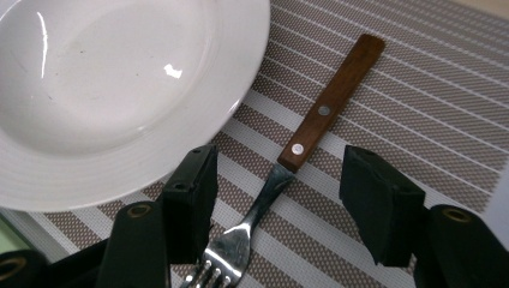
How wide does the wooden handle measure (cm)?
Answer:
It measures about 1.5 cm.
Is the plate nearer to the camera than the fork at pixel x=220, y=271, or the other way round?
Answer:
I'd say the fork.
